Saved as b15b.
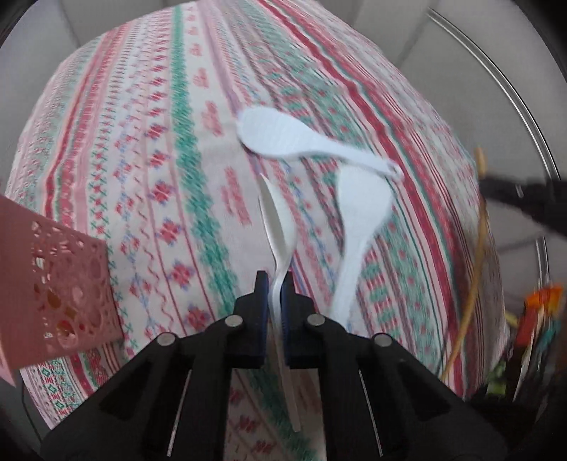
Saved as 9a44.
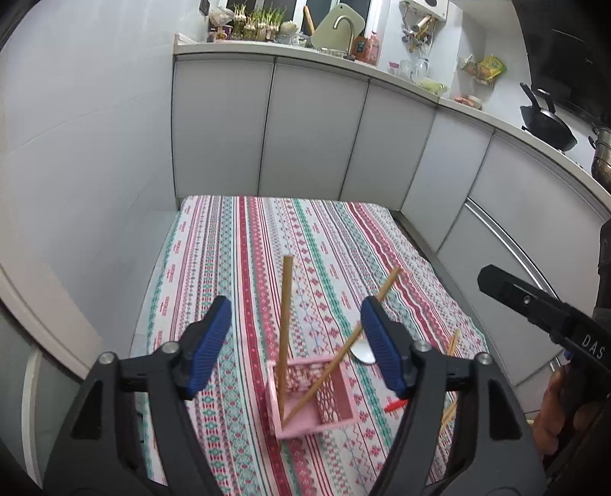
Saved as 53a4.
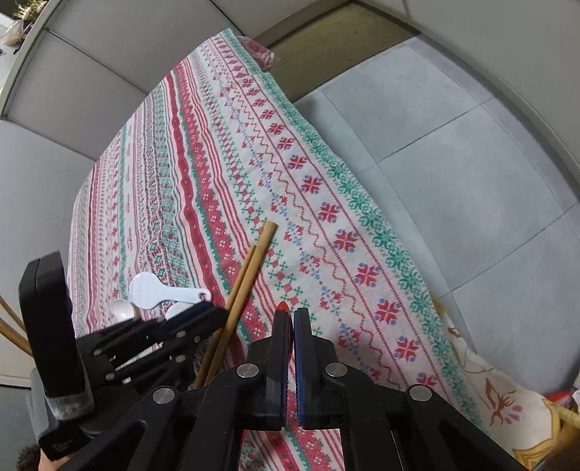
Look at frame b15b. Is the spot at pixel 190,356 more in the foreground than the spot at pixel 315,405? Yes.
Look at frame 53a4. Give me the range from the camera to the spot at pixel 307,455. ~0.160m.
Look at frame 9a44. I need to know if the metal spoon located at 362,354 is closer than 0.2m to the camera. No.
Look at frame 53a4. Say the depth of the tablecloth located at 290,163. ~0.223m.
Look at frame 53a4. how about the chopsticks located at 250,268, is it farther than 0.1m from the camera Yes.
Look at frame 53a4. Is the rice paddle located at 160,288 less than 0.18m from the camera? No.
